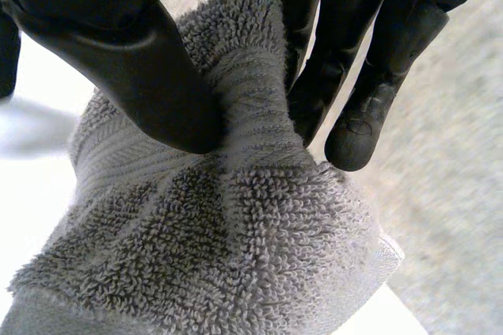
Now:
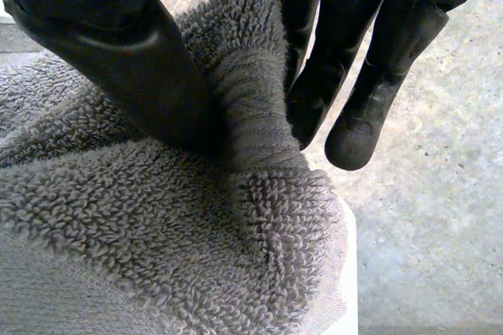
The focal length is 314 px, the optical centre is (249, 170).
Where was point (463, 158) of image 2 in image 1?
out of view
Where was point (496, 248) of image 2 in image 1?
out of view
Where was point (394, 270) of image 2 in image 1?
out of view
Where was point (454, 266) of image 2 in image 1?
out of view
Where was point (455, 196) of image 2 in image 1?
out of view
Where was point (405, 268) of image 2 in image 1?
out of view
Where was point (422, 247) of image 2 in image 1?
out of view
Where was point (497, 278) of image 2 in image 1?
out of view
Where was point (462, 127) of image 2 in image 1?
out of view
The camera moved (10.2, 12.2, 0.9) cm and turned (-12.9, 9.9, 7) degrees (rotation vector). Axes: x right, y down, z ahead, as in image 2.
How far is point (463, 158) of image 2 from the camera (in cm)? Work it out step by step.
Same point in image 1: out of view, so can't triangulate
Estimated depth ≈ 66.3 cm
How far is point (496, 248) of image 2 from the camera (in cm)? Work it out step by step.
Same point in image 1: out of view, so can't triangulate
Estimated depth ≈ 70.9 cm
